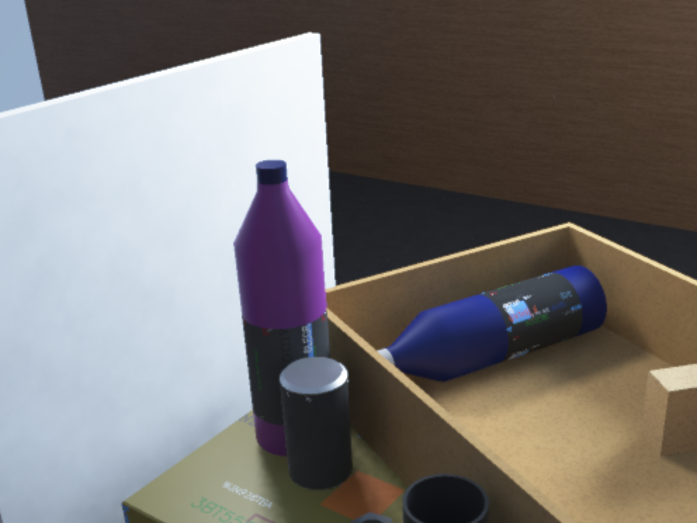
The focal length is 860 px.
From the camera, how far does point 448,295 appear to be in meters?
1.10

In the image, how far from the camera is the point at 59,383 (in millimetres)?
1070

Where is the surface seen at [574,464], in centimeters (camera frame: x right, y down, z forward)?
(23.2, 20.9, 87.7)

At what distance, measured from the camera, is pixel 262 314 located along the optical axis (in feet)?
2.81

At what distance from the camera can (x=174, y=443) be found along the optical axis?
1.26 meters

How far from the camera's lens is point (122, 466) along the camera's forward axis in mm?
1185

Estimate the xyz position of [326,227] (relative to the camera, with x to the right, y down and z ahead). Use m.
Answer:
(-0.036, -0.057, 1.451)

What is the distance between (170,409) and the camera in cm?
123.8

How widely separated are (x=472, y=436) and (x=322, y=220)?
29.53 inches

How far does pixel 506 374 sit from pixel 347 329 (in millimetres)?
236

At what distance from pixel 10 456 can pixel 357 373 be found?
1.453 feet

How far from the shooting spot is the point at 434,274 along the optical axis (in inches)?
42.32

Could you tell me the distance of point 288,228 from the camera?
831mm

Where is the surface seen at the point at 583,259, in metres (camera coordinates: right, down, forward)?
(0.314, -0.003, 1.143)

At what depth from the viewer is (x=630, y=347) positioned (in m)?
1.08
